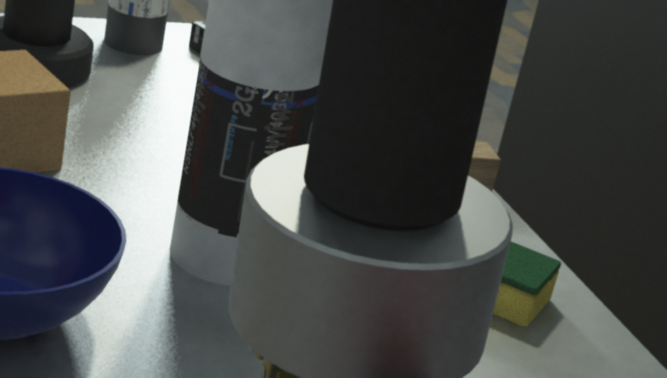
Camera-to-pixel (84, 201) range? Use cm.
~93.2 centimetres
How far is pixel (241, 37) away from pixel (572, 322)? Use cm.
~34.1 centimetres
Can you tell how much farther the camera is from pixel (205, 3) than from pixel (190, 262)? Use cm.
~291.5 centimetres
the depth at pixel (259, 145)? Use cm.
~93.2 centimetres
200 centimetres — is pixel (572, 322) closer than that to the camera? Reply YES or NO.
YES
